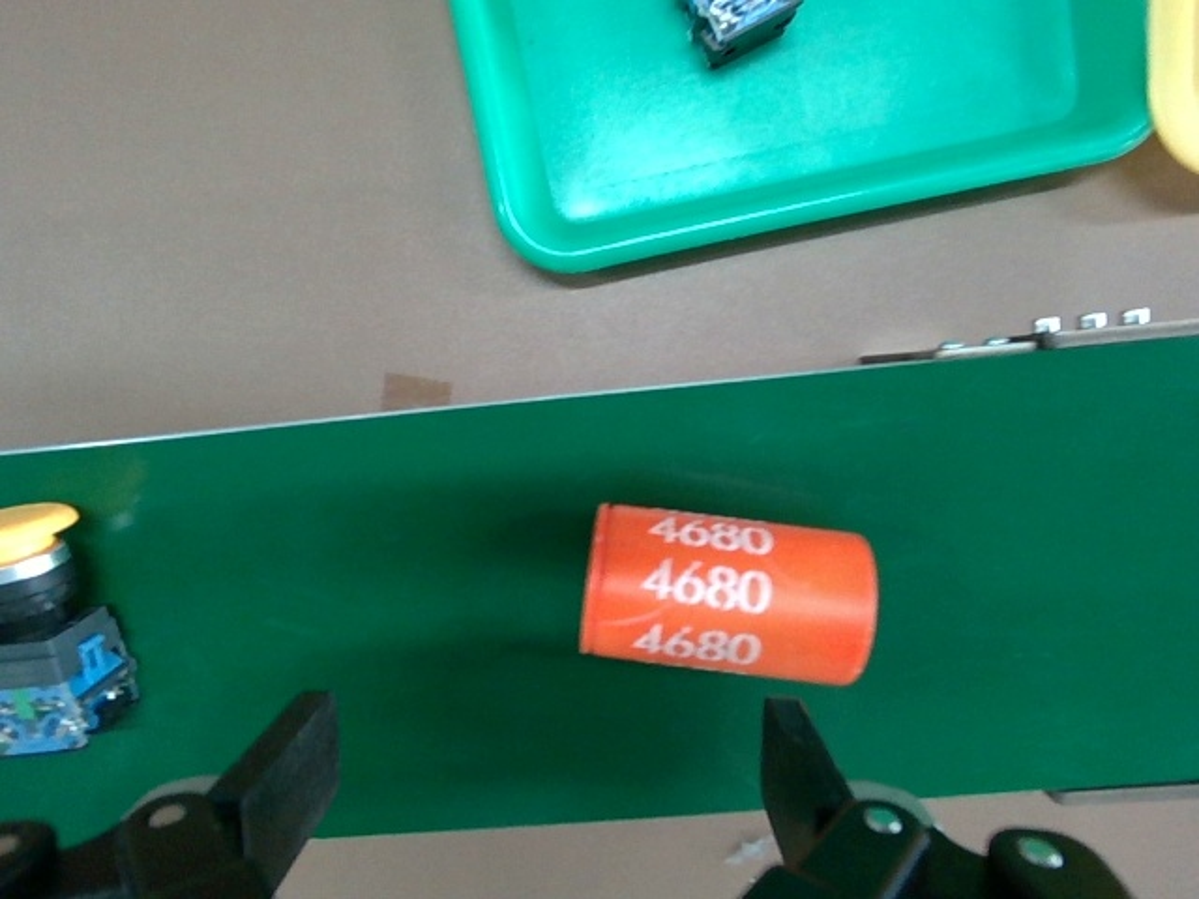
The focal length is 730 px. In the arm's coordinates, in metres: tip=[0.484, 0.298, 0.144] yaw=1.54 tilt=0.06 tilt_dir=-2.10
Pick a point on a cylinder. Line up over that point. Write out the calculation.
Cylinder: at (729, 592)
Where the gripper would land: (583, 609)
Offset right in the picture ≈ 0.040 m
Offset up in the picture ≈ 0.025 m
Picture right, in the arm's axes = (cos(yaw), sin(yaw)) = (cos(1.54), sin(1.54)) = (0.031, 1.000)
Picture up, in the arm's axes = (-sin(yaw), cos(yaw)) = (-1.000, 0.031)
Move = offset right × picture right + offset up × picture up = 0.040 × (0.031, 1.000) + 0.025 × (-1.000, 0.031) = (-0.024, 0.041) m
Target = tip + move = (0.484, 0.298) + (-0.024, 0.041) = (0.460, 0.339) m
Length of the move = √((-0.024)² + 0.041²) = 0.048 m
Lined up before the move (within 0.02 m)? 0.048 ≥ 0.02, so no
